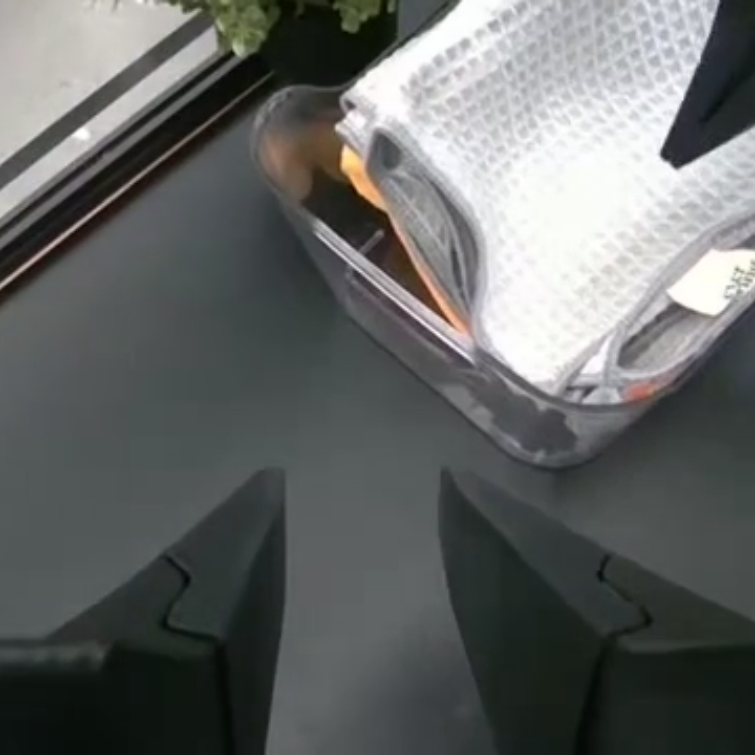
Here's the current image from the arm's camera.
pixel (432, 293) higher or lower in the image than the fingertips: higher
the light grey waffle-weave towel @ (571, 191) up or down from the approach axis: up
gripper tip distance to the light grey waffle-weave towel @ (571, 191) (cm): 21.9
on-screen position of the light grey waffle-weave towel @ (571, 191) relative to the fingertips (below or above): above
